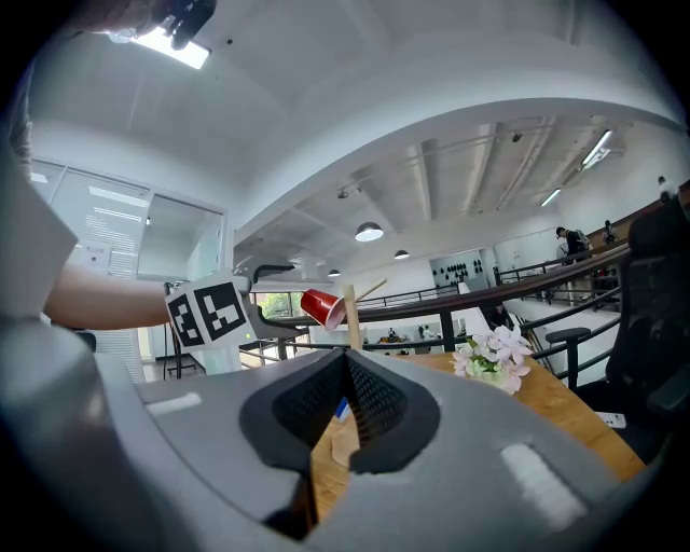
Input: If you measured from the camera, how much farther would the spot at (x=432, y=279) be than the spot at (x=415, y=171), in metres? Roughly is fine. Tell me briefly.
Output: The gap is 2.6 metres.
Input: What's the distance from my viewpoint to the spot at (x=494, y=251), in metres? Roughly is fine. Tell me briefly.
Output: 5.5 metres or so.
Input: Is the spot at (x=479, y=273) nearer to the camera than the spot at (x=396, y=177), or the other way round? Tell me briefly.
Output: The spot at (x=396, y=177), it seems.
